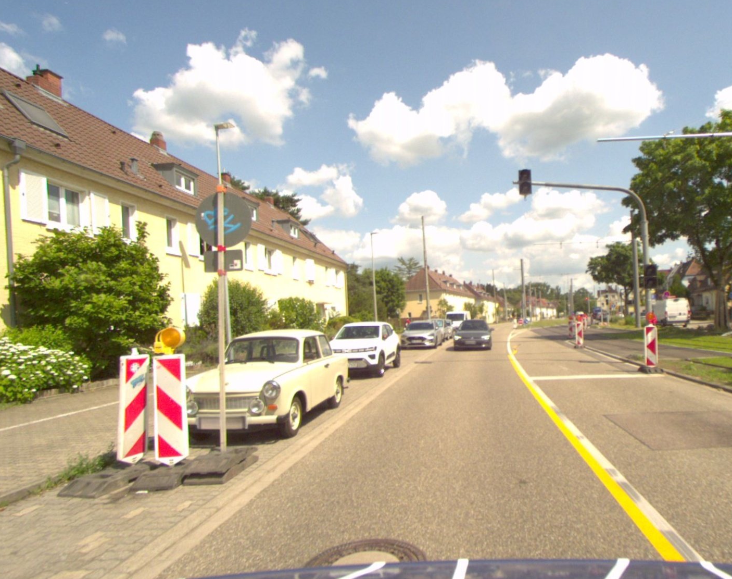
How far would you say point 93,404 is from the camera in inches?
437

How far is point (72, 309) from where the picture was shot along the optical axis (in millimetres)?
12948

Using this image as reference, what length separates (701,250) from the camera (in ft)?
87.9

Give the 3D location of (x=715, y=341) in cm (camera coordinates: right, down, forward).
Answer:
(1758, 252, 2062)

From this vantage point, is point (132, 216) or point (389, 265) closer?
point (132, 216)

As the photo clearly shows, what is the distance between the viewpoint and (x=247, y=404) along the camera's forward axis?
6.19m

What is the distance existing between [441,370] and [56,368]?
935 cm

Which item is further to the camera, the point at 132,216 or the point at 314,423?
the point at 132,216

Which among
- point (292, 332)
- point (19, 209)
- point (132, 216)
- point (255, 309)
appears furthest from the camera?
point (292, 332)

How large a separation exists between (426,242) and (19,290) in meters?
37.3

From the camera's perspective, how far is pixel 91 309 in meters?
12.8

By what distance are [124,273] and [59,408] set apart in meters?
3.89

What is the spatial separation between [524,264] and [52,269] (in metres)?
62.2

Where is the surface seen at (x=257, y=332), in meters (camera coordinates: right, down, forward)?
(-4.12, 1.83, 20.80)

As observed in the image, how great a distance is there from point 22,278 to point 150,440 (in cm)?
1028

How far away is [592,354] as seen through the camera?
1794 cm

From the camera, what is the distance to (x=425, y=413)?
8.29m

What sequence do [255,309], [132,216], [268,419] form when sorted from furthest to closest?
[255,309] > [132,216] > [268,419]

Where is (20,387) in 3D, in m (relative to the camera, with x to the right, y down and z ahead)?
(-6.40, 1.95, 10.64)

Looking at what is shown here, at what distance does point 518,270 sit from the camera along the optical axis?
6741 centimetres

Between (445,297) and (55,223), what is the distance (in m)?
62.5

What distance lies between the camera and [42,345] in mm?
12478

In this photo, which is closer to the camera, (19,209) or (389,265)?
(19,209)
